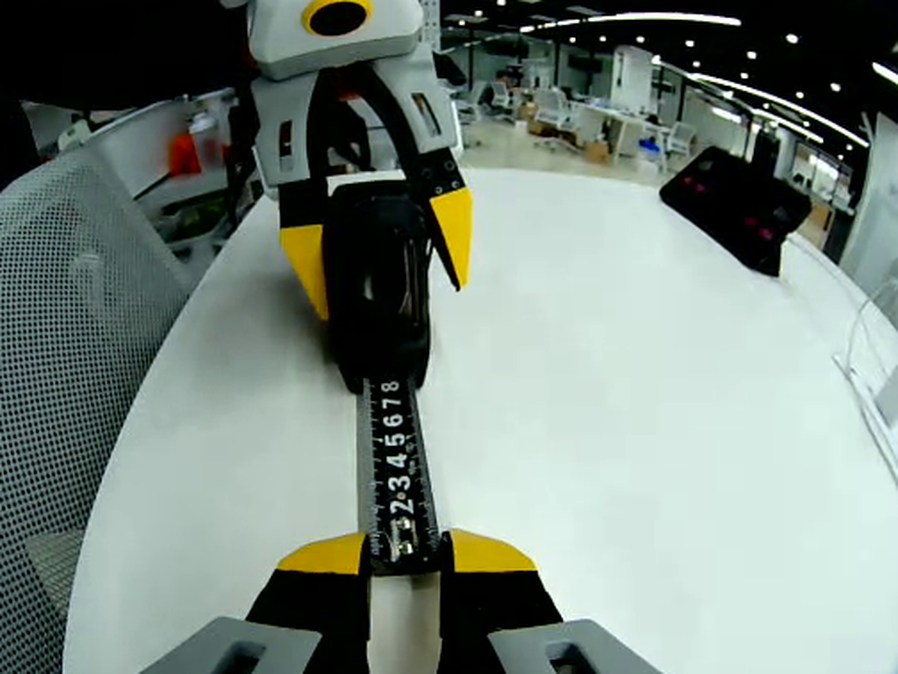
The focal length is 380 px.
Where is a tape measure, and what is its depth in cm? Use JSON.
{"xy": [400, 525], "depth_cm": 11.8}
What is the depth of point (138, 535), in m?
0.12
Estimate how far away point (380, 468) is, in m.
0.14
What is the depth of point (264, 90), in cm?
14.4
